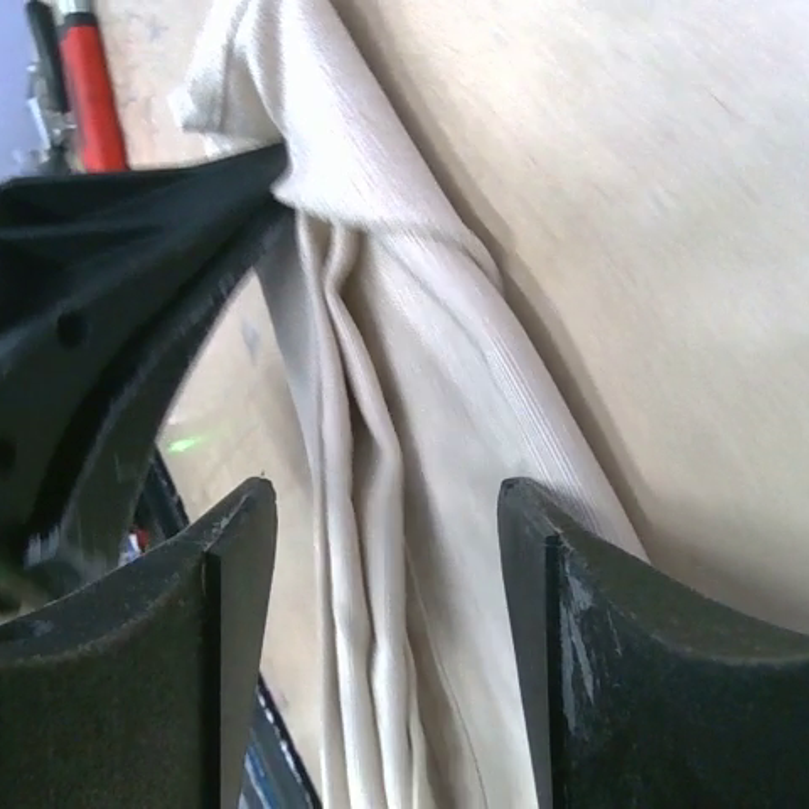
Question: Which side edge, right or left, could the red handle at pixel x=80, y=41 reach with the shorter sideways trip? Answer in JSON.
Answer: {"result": "left"}

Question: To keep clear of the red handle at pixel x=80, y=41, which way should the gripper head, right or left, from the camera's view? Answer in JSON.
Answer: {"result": "right"}

